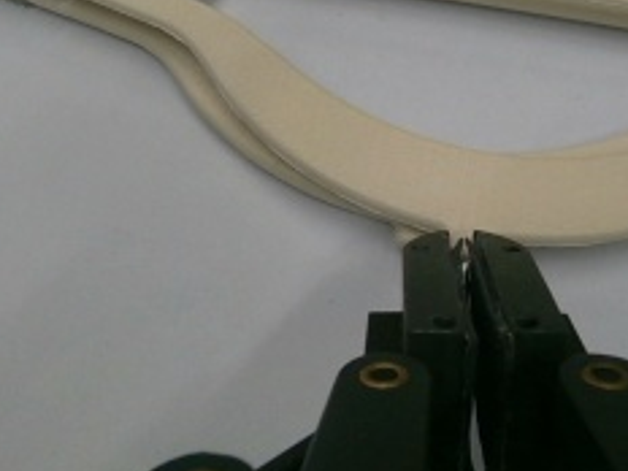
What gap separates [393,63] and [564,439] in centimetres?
9.7

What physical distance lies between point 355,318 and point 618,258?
51mm

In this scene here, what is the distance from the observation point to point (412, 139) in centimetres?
10.2

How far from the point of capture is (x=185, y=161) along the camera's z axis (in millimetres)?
128

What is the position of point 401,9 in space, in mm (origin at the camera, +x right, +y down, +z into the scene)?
(22, -56, 144)

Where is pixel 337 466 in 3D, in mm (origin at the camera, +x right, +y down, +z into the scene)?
(2, 22, 56)

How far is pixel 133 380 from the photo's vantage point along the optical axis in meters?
0.108

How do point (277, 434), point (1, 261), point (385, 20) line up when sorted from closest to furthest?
point (277, 434)
point (1, 261)
point (385, 20)

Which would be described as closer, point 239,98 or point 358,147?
point 358,147

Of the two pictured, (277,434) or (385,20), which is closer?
(277,434)

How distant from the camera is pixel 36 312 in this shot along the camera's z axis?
0.378 feet

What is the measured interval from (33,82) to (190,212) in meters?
0.050

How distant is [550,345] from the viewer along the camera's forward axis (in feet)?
0.224

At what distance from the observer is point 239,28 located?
12.4 cm

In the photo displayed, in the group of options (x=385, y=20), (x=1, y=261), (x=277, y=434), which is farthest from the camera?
(x=385, y=20)

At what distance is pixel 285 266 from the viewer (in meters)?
0.115

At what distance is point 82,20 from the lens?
0.144m

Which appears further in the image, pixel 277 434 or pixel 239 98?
pixel 239 98

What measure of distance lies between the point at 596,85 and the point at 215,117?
0.285 feet

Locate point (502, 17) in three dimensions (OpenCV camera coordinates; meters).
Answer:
(0.046, -0.054, 0.141)

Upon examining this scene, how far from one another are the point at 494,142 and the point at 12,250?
0.099 m

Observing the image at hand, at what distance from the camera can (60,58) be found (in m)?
0.143
